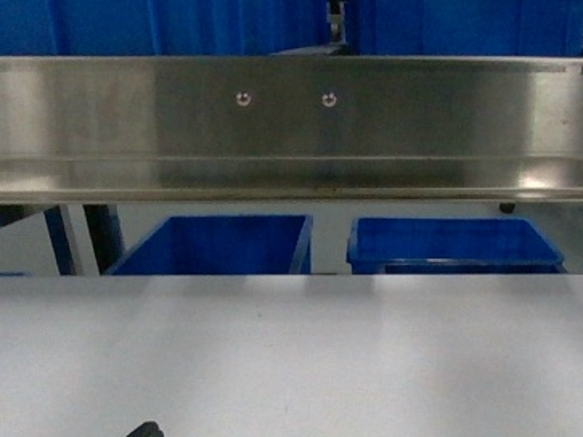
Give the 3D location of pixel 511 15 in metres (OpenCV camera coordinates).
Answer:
(0.304, -0.281, 0.908)

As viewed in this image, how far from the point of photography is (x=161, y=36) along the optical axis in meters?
0.45

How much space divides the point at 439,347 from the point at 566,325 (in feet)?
0.33

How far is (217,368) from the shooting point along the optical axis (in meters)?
0.43

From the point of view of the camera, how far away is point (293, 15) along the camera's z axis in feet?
2.98

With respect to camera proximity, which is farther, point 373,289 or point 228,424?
point 373,289

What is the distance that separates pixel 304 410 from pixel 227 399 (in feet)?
0.16

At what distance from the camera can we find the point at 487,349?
43.3 cm

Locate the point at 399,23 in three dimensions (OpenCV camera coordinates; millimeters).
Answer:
(151, -268, 930)

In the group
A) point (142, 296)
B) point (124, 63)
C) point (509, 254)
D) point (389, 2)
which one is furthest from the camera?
point (509, 254)

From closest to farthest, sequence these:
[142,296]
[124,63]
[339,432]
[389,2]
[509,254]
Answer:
[339,432]
[124,63]
[142,296]
[389,2]
[509,254]

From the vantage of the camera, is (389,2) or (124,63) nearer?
(124,63)

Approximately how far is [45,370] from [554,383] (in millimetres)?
334

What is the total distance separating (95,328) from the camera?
1.609 feet

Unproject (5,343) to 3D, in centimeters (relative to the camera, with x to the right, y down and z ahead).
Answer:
(-19.9, 8.9, 48.3)

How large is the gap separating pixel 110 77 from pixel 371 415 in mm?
270

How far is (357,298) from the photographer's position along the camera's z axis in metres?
0.51

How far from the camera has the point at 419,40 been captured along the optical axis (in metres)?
0.93

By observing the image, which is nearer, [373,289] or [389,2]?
[373,289]

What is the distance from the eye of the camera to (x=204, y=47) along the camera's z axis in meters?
0.47

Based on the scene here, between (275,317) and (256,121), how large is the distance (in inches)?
5.59

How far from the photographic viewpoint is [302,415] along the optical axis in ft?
1.26

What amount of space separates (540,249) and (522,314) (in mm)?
892
